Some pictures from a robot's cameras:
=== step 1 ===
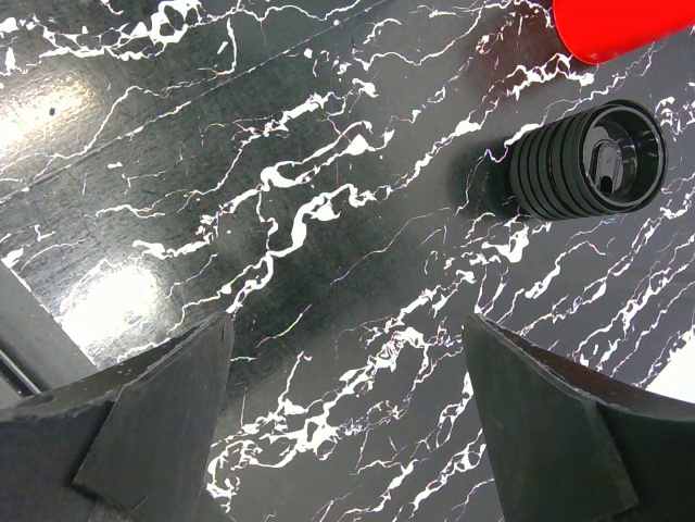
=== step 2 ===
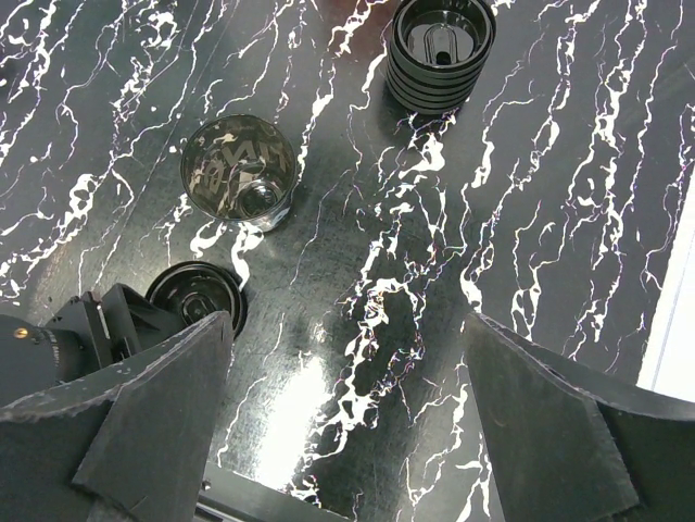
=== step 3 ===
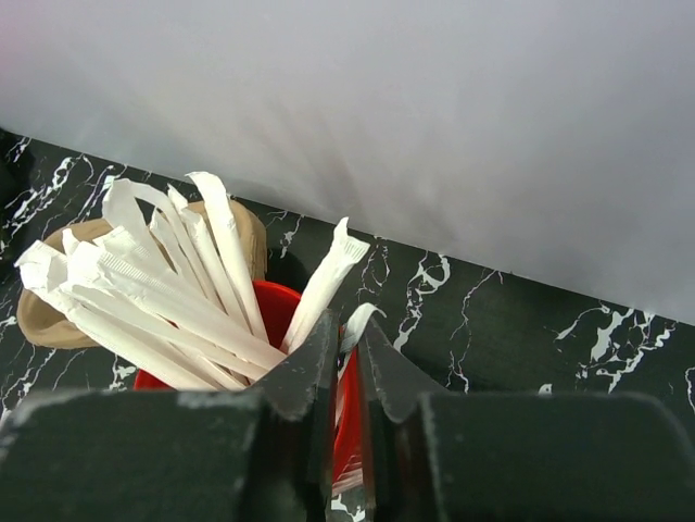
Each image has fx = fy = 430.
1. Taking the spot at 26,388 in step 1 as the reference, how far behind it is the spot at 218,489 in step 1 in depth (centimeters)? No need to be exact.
5 centimetres
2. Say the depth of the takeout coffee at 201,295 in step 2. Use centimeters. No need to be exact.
40 centimetres
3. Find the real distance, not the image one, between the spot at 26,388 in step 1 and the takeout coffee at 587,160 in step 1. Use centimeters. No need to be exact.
44 centimetres
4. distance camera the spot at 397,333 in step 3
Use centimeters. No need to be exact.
33 centimetres
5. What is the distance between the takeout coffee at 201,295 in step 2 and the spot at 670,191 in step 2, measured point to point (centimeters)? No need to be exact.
48 centimetres
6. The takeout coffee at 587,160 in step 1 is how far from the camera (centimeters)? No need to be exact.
33 centimetres
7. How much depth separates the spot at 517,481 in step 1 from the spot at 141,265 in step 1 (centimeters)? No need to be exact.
20 centimetres
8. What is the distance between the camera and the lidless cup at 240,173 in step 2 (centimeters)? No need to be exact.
42 centimetres
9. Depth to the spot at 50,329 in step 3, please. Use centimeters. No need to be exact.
33 centimetres
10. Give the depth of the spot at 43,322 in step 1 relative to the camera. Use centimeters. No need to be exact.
28 centimetres
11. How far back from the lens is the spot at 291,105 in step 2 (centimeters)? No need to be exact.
43 centimetres
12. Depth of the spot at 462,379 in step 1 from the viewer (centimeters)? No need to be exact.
41 centimetres
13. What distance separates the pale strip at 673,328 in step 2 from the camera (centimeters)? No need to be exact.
41 centimetres
